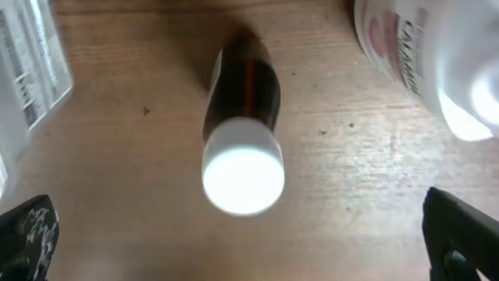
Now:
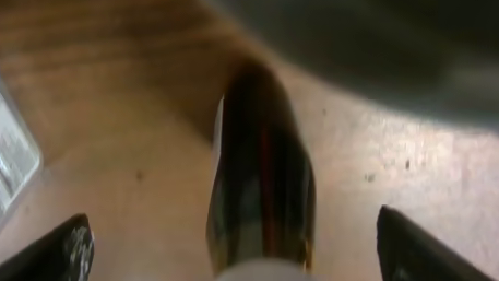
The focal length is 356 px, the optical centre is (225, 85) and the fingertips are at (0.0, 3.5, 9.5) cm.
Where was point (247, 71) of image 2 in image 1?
[242, 33]
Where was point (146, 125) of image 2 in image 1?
[159, 66]
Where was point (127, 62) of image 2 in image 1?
[152, 16]
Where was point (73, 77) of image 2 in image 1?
[110, 22]
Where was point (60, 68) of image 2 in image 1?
[101, 14]
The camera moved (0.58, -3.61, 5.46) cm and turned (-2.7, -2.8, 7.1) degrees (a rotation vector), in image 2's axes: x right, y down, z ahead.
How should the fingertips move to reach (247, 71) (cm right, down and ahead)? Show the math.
In image 1: (242, 33)
Lens distortion: small
Corrected for the turn = (242, 33) rotated by (2.7, 2.8, -7.1) degrees = (252, 13)
Shift in y = 13 - 71 = -58 px
Pixels from centre = 13 - 85 = -72 px
Depth = (focal length * move down - pixels from centre * move ahead) / shift = (356 * (-3.61) - (-72) * 5.46) / (-58) = (-1285.16 - (-393.12)) / (-58) = -892.04 / (-58) = 15.4 cm
Right of the camera = (x - centre x) * depth / focal length = (247 - 225) * 15.4 / 356 = 1.0 cm
Down from the camera = (y - centre y) * depth / focal length = (71 - 85) * 15.4 / 356 = -0.6 cm
From the fingertips = (right, down, depth) - fingertips = (1.0, -0.6, 15.4) - (0.0, 3.5, 9.5) = (1.0, -4.1, 5.9) cm
Would closing now pinch that exact spot? no
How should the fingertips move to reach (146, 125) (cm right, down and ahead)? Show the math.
In image 1: (159, 66)
Lens distortion: small
Corrected for the turn = (159, 66) rotated by (2.7, 2.8, -7.1) degrees = (174, 57)
Shift in y = 57 - 125 = -68 px
Pixels from centre = 57 - 85 = -28 px
Depth = (focal length * move down - pixels from centre * move ahead) / shift = (356 * (-3.61) - (-28) * 5.46) / (-68) = (-1285.16 - (-152.88)) / (-68) = -1132.28 / (-68) = 16.7 cm
Right of the camera = (x - centre x) * depth / focal length = (146 - 225) * 16.7 / 356 = -3.7 cm
Down from the camera = (y - centre y) * depth / focal length = (125 - 85) * 16.7 / 356 = 1.9 cm
From the fingertips = (right, down, depth) - fingertips = (-3.7, 1.9, 16.7) - (0.0, 3.5, 9.5) = (-3.7, -1.6, 7.2) cm
Would closing now pinch that exact spot? no
